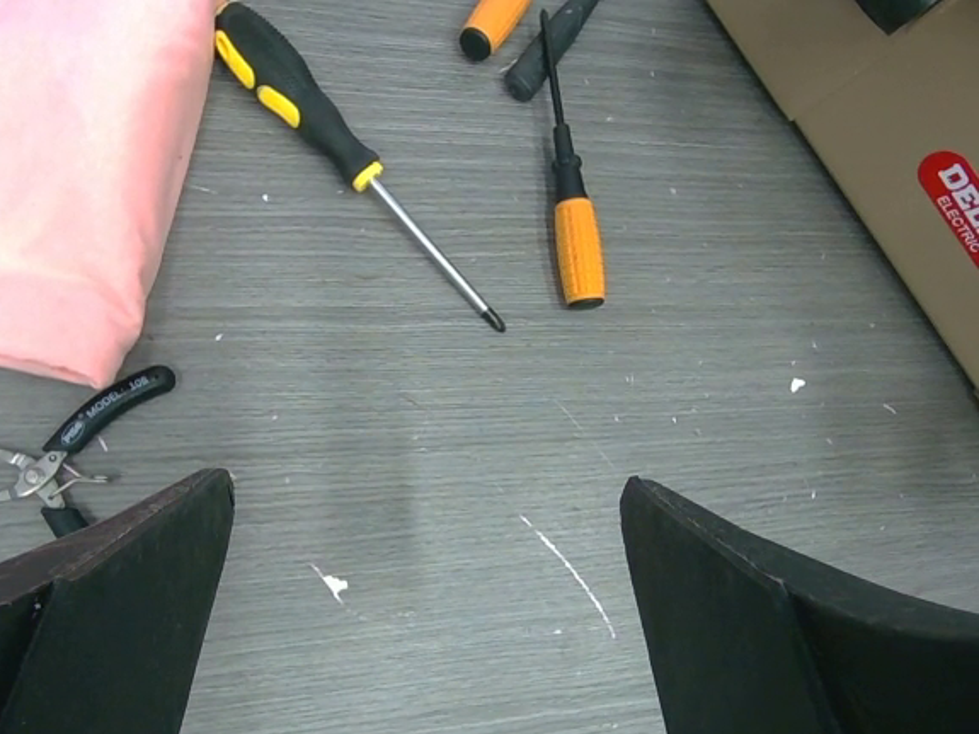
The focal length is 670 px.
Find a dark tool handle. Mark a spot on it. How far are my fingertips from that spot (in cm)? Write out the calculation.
Where the fingertips would meet: at (424, 487), depth ≈ 14.9 cm
Dark tool handle: at (148, 384), depth ≈ 28.9 cm
Forward = object depth - fingertip depth = 28.9 - 14.9 = 14.0 cm
Right of the fingertips ≈ -12.2 cm
Down from the fingertips ≈ -2.9 cm
Straight-line distance = √(forward² + right² + down²) = √(14.0² + (-12.2)² + (-2.9)²) = 18.8 cm
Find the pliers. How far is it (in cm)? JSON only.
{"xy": [38, 472], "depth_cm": 27.8}
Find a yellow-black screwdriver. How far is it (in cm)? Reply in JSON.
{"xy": [261, 58], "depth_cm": 30.1}
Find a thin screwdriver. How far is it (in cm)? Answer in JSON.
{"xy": [579, 251], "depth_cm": 33.5}
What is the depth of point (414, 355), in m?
0.330
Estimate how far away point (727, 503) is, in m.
0.359
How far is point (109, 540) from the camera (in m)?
0.100
